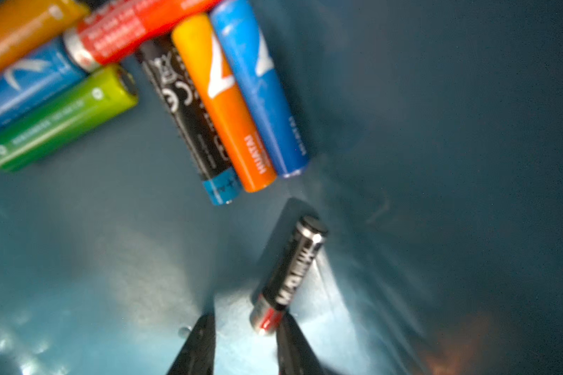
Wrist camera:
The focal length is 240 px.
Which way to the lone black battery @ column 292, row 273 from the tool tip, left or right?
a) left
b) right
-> b)
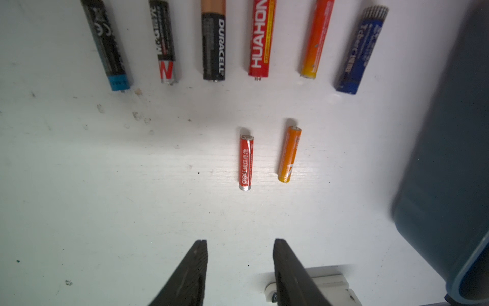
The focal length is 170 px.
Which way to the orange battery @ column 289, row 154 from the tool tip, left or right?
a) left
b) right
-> b)
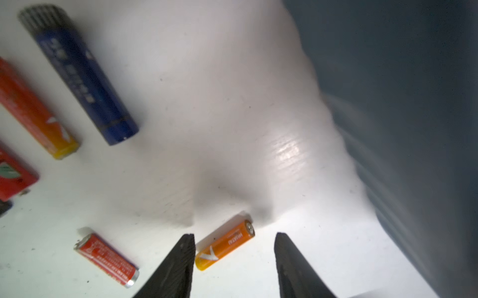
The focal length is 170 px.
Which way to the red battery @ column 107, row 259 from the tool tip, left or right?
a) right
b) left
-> b)
